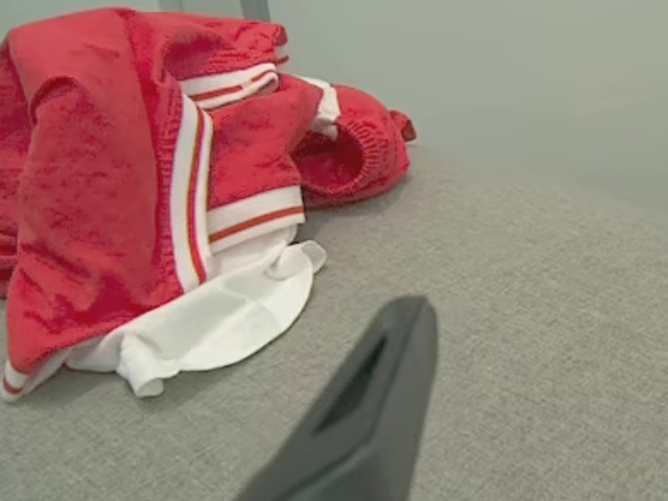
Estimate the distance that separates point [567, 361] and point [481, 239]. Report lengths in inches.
The estimated distance from point [481, 239] to point [567, 361] is 4.7 inches.

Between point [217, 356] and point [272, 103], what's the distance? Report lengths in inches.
The Euclidean distance from point [217, 356] to point [272, 103] measures 5.3 inches.

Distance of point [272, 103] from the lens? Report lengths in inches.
Point [272, 103] has a depth from the camera of 16.7 inches.

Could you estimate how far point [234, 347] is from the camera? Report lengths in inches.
In camera coordinates, point [234, 347] has a depth of 13.9 inches.

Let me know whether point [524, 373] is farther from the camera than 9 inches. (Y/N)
Y

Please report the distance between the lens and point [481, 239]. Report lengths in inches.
The z-distance from the camera to point [481, 239] is 16.6 inches.

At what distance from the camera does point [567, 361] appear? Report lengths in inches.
Point [567, 361] is at a depth of 12.3 inches.

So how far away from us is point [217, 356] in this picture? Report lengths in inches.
The z-distance from the camera to point [217, 356] is 13.8 inches.

